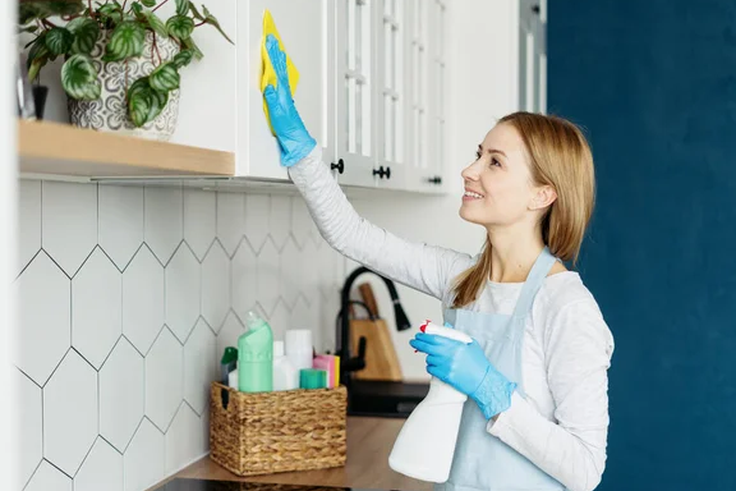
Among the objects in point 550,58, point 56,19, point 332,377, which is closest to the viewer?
point 56,19

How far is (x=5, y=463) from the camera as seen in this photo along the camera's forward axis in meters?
0.88

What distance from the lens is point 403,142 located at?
261cm

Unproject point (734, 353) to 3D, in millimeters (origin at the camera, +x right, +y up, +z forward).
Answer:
(1370, -404, 3726)

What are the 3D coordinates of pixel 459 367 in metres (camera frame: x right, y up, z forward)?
(0.15, -0.21, 1.69)

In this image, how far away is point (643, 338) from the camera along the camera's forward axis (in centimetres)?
383

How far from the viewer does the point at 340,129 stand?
2.06 m

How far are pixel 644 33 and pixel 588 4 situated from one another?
257 millimetres

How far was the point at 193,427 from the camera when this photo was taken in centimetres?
226

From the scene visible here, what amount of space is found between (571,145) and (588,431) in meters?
0.54

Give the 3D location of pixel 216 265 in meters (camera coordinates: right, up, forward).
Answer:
(-0.36, -0.05, 2.38)

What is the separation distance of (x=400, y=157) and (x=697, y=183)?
5.43 ft

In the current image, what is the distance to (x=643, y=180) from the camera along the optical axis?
3.84 meters

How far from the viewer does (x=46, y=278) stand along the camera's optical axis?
1.68 metres

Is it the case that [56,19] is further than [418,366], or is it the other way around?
[418,366]

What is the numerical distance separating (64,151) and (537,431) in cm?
97

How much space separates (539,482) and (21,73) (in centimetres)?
117

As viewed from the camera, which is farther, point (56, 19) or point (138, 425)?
point (138, 425)

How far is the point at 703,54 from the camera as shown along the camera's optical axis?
12.4 ft

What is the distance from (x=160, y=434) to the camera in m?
2.10

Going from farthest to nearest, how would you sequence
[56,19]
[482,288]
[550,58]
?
[550,58] → [482,288] → [56,19]

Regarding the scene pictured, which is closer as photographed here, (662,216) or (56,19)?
(56,19)

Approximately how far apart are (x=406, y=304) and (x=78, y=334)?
1.59 meters
